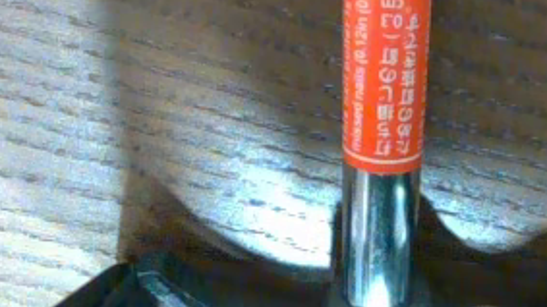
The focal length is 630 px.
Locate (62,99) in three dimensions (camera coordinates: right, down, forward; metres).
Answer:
(-0.028, -0.008, 0.089)

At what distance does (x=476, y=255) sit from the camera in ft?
0.301

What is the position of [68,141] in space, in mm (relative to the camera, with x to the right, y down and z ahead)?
(-28, -2, 92)

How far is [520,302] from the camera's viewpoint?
0.310 feet

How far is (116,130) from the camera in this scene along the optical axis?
0.090m

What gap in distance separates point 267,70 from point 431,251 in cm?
3.6

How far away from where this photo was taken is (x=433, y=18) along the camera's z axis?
0.248 ft

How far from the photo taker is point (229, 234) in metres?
0.096

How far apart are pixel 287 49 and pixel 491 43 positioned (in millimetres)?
26

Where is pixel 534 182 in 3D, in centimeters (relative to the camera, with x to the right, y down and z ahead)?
(3.7, 0.4, 8.5)

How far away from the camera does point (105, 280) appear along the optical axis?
0.091 meters

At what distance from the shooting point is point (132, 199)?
0.312ft

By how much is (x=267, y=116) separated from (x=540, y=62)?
0.120 feet

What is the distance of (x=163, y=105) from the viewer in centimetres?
8.7

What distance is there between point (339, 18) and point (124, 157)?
0.119ft

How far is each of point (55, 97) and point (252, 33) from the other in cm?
2.9

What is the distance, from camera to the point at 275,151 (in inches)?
3.47
